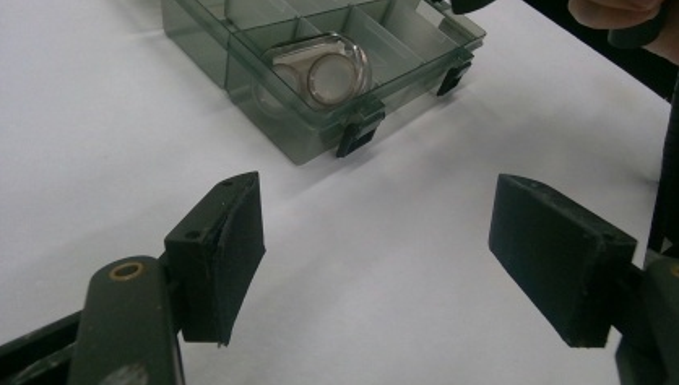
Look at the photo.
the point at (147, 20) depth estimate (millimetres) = 219
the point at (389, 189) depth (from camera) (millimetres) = 205
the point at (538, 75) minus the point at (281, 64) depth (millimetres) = 174
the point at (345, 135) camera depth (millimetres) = 189
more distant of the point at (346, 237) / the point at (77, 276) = point at (346, 237)
